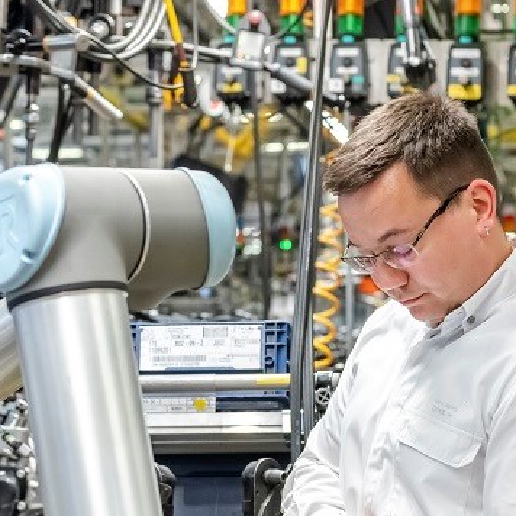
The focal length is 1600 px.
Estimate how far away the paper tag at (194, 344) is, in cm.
429.3
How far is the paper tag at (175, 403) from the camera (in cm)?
418.0
